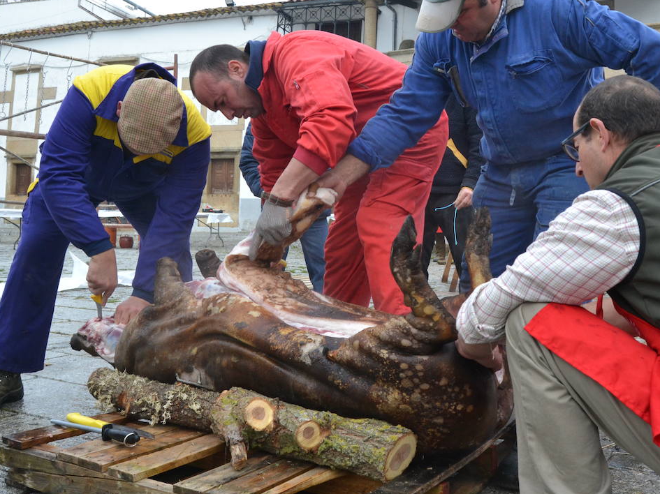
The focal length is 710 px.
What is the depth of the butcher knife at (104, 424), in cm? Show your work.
Edges: (66, 416), (152, 434)
Actual span across the line of sight ≈ 31.9 cm
Apparent span = √((152 - 66)² + (434 - 416)²) = 88 px
Depth = focal length × actual span / apparent span = 710 × 31.9 / 88 = 257.4 cm
